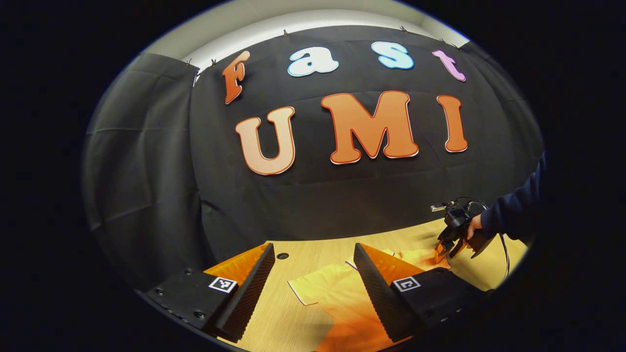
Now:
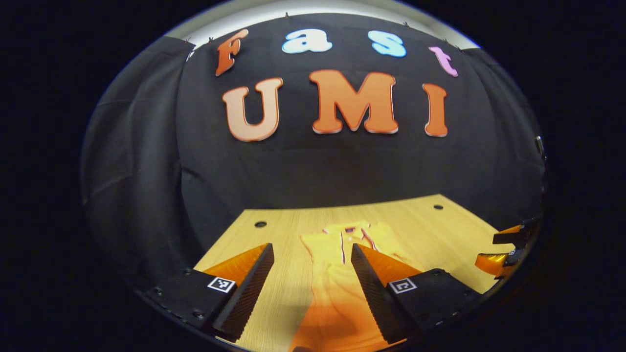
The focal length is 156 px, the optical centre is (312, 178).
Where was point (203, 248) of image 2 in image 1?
hidden
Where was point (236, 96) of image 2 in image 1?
[249, 127]
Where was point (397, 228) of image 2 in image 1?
[421, 257]
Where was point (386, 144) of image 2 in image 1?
[408, 168]
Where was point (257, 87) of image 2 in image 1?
[269, 117]
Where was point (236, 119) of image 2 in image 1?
[252, 152]
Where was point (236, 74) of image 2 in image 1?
[245, 102]
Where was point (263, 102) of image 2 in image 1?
[277, 133]
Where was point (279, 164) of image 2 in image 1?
[299, 196]
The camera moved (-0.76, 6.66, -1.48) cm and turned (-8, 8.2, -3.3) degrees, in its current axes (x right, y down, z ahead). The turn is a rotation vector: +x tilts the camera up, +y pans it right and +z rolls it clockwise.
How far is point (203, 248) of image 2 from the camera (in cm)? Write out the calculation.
Match in image 1: hidden, so can't triangulate
Depth ≈ 66.1 cm
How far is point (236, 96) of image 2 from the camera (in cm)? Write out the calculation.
Match in image 1: (249, 127)
Lens distortion: too large to triangulate
Depth ≈ 59.9 cm
